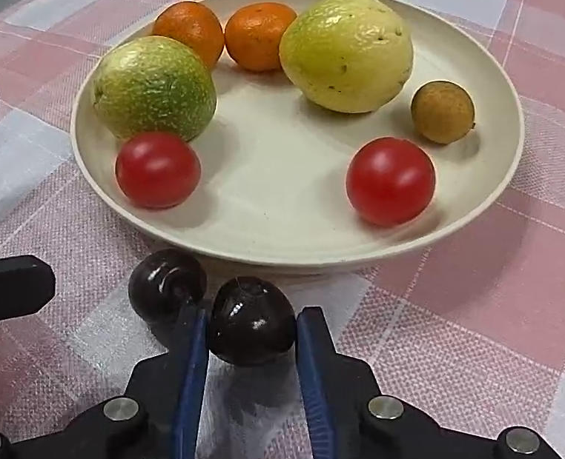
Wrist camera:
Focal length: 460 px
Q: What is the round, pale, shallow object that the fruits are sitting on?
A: It is a plate.
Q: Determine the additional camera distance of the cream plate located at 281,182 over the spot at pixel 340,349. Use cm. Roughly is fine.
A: 4 centimetres
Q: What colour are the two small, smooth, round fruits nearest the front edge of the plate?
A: They are red.
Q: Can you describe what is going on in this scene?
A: A gripper is holding a dark, shiny round object just in front of a plate of assorted fruits. Another dark round object sits beside it, and everything rests on a checked tablecloth.
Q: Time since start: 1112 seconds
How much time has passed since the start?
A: 1112 seconds
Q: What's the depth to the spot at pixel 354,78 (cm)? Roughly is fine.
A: 18 centimetres
